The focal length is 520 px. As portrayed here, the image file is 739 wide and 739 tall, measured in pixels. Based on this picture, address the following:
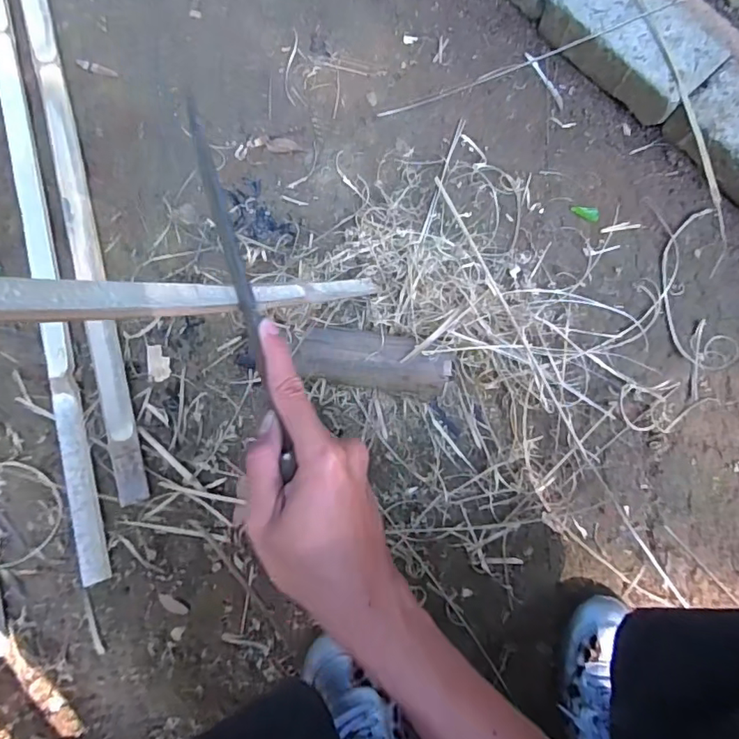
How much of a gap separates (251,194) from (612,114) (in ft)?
1.598

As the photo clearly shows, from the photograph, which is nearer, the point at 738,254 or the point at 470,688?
the point at 470,688

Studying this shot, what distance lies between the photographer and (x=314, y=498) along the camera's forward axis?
0.980 ft

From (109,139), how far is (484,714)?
0.742 meters

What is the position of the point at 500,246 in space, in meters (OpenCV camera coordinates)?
(0.167, -0.159, 0.629)

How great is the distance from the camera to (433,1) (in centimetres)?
65.3

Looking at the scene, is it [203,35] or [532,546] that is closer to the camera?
[532,546]

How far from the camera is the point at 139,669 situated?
2.102 feet

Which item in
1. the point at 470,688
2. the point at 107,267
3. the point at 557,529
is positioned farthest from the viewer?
the point at 107,267

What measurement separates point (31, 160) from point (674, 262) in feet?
2.716

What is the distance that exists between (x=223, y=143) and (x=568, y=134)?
0.458 meters

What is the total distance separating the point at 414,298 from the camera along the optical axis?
24.31 inches

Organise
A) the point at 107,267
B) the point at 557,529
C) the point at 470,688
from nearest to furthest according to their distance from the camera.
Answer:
1. the point at 470,688
2. the point at 557,529
3. the point at 107,267

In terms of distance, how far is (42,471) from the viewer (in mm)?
661

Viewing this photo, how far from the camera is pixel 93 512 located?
0.651 meters

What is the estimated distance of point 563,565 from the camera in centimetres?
61.1

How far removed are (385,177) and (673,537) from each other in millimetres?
550

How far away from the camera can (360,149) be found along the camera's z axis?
25.89 inches

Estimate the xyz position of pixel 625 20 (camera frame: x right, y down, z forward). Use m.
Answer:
(0.310, -0.422, 0.553)

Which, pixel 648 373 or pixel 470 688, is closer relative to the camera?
pixel 470 688

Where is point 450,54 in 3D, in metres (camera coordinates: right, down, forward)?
(0.112, -0.436, 0.654)

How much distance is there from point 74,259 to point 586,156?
66.4cm

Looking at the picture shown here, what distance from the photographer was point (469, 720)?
0.302 meters
